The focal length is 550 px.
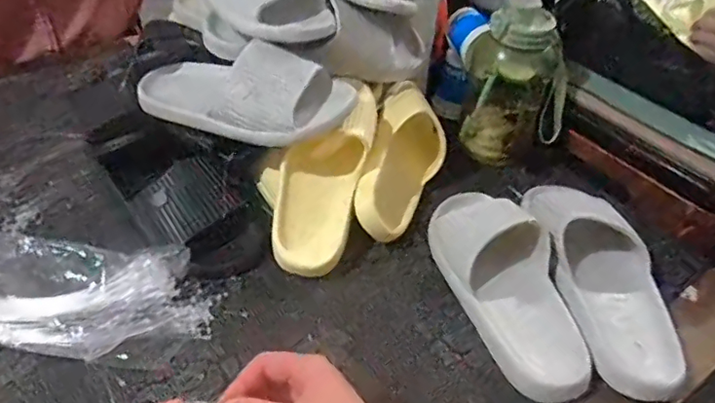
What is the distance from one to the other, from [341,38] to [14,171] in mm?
455

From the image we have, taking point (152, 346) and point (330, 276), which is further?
point (330, 276)

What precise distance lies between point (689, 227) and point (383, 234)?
14.95 inches

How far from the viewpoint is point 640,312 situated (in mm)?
566

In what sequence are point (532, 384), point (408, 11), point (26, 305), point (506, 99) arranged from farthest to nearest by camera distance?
point (506, 99), point (408, 11), point (26, 305), point (532, 384)

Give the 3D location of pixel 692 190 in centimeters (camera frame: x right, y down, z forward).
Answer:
(39.4, -1.3, 64.6)

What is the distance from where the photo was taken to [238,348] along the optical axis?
1.800ft

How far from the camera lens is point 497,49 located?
684 mm

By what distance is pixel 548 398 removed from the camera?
0.501 m

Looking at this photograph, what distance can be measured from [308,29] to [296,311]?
320mm

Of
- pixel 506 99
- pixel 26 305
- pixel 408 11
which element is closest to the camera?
pixel 26 305

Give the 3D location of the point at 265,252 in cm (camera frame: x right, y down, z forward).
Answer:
(-10.4, 5.8, 62.6)

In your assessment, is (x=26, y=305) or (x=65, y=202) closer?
(x=26, y=305)

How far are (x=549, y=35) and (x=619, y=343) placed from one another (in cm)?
37.5

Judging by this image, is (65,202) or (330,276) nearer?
(330,276)

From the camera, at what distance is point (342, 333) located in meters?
0.565

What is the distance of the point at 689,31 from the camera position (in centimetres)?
74.9

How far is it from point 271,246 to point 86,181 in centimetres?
27.3

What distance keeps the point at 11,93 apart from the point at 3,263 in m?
0.395

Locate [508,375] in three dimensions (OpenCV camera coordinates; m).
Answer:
(0.142, 0.165, 0.519)

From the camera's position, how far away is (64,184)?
699 millimetres

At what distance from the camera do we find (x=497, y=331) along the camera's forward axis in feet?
1.771

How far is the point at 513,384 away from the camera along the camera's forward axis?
1.684ft
